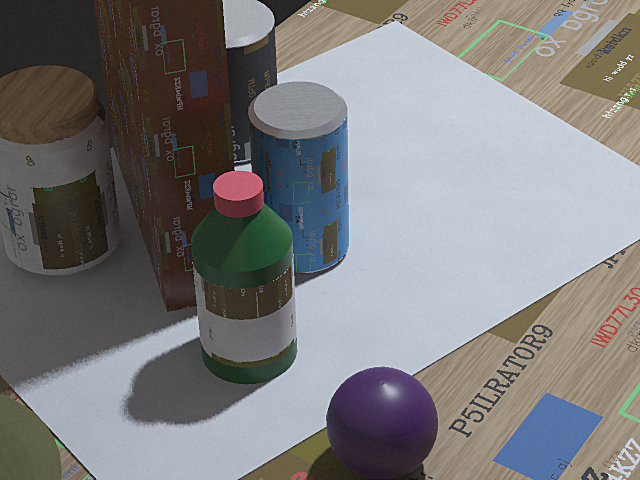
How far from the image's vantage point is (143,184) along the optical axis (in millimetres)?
1021

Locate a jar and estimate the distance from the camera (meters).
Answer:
[55,172], 1.007 meters

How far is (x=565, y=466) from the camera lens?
922mm

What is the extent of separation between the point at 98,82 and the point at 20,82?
195.3cm

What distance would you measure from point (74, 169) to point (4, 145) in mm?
48

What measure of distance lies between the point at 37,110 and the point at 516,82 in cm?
42.8

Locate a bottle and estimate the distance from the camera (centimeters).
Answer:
(244,284), 92.7 centimeters

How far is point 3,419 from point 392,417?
24.8 cm

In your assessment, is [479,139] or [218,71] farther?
[479,139]

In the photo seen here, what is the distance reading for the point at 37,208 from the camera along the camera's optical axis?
1.024 m

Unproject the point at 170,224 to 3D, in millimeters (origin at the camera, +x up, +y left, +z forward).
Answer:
(10, 97, 991)

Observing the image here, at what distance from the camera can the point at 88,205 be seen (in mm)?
1036

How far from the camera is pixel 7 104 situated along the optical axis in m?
1.008

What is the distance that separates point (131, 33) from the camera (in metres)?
0.916

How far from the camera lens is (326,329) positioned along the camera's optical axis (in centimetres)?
102.0

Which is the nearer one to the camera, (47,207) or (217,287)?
(217,287)

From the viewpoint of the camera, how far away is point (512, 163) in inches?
45.67

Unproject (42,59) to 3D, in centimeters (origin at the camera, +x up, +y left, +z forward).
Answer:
(35.8, 55.1, 302.7)

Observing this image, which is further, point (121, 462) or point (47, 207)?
point (47, 207)
